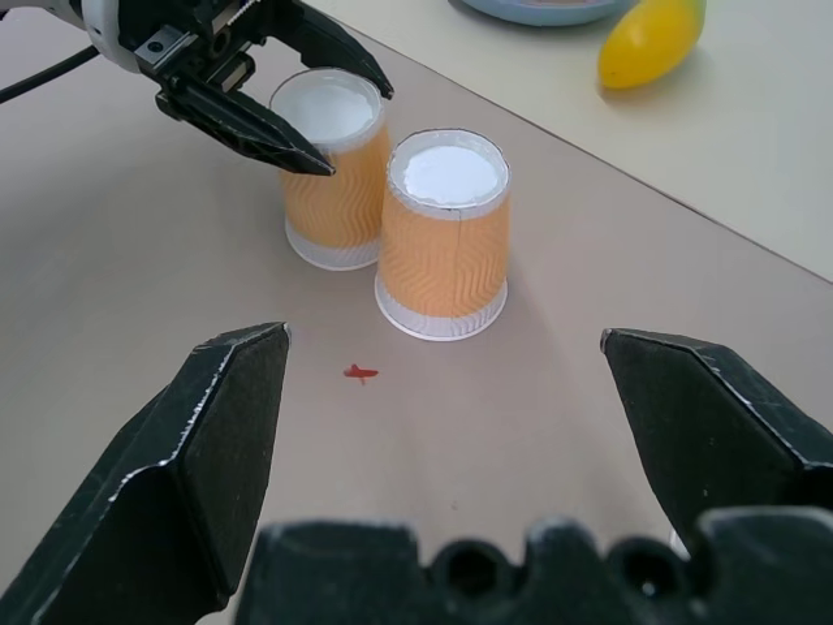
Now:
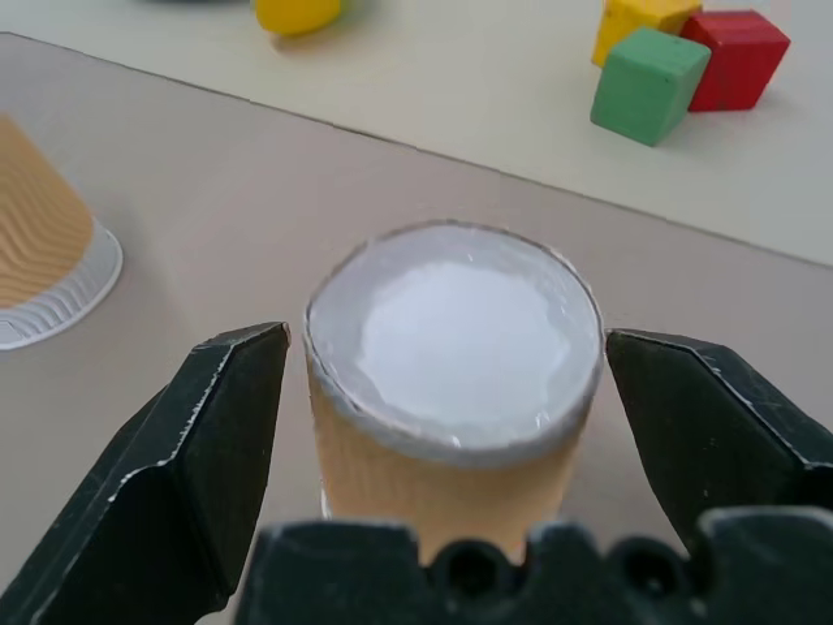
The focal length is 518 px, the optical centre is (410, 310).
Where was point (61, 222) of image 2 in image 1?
[502, 263]
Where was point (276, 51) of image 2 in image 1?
[602, 96]
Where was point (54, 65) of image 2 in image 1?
[415, 79]
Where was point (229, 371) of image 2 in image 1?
on the gripper
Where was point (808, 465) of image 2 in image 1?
on the gripper
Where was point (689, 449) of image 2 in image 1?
on the gripper
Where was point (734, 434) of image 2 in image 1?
on the gripper
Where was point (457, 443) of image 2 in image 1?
out of view
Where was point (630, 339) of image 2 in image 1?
on the gripper
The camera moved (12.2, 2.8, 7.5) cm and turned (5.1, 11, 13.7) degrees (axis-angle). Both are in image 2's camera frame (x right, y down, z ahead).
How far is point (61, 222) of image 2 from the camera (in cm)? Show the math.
Match in image 1: (502, 263)
Lens distortion: small
With the camera's turn undone = (502, 263) rotated by (-5.1, -11, -13.7) degrees = (394, 301)
Shift in x = 394 - 61 = 333 px
Pixels from centre = 394 - 410 = -16 px
Depth = (focal length * move right - pixels from centre * move ahead) / shift = (518 * 12.2 - (-16) * 7.5) / 333 = (6319.6 - (-120)) / 333 = 6439.6 / 333 = 19.3 cm
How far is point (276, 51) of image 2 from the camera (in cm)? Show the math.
Match in image 1: (602, 96)
Lens distortion: small
With the camera's turn undone = (602, 96) rotated by (-5.1, -11, -13.7) degrees = (446, 131)
Shift in x = 446 - 276 = 170 px
Pixels from centre = 446 - 410 = 36 px
Depth = (focal length * move right - pixels from centre * move ahead) / shift = (518 * 12.2 - 36 * 7.5) / 170 = (6319.6 - 270) / 170 = 6049.6 / 170 = 35.6 cm
